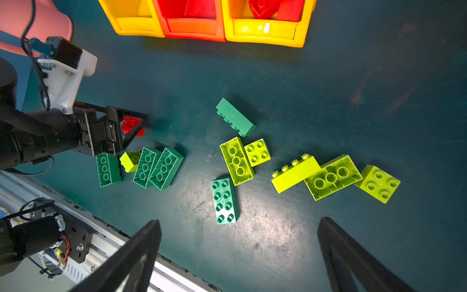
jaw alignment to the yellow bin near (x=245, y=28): 13 millimeters to the right / 118 millimeters up.
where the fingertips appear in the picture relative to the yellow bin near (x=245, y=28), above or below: Below.
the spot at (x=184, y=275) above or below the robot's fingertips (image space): Below.
